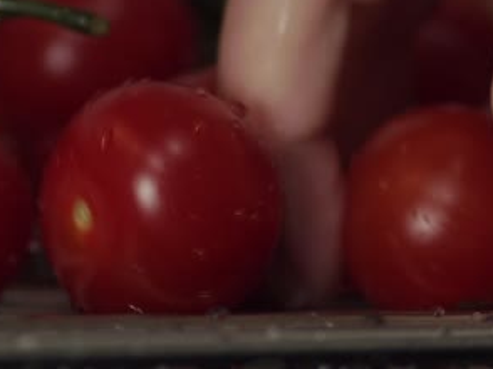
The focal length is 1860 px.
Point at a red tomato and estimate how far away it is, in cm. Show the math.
Location: (160, 203)
Endpoints: (44, 176), (279, 232)
Size in pixels = sqrt((279 - 44)**2 + (232 - 176)**2) = 242 px
True size ~ 3.1 cm
Depth = focal length * true size / size in pixels = 1860 * 3.1 / 242 = 23.8 cm
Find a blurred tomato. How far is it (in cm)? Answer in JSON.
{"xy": [441, 218], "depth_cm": 25.0}
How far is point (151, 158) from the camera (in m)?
0.24
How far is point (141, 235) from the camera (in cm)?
23.5
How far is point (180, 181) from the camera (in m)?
0.24
